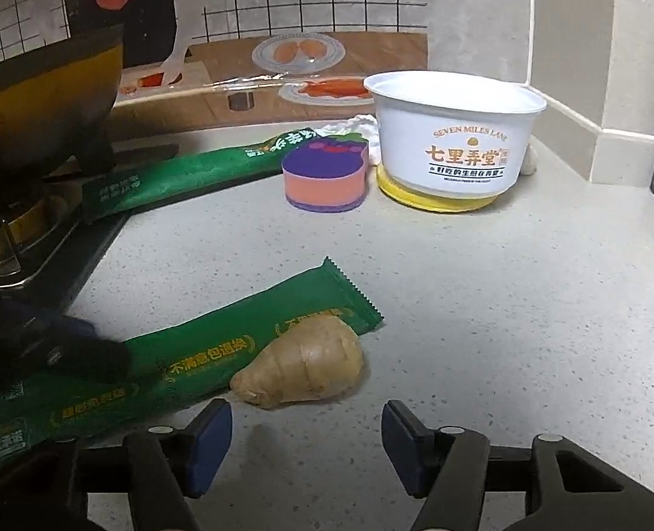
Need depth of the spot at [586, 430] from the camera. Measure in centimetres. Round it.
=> 18 centimetres
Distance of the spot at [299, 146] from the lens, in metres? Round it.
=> 0.40 metres
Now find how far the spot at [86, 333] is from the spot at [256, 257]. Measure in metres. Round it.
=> 0.16 metres
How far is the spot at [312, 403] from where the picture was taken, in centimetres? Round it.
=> 20 centimetres
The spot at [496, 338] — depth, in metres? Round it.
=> 0.23 metres
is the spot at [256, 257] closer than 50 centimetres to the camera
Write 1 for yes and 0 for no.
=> 1
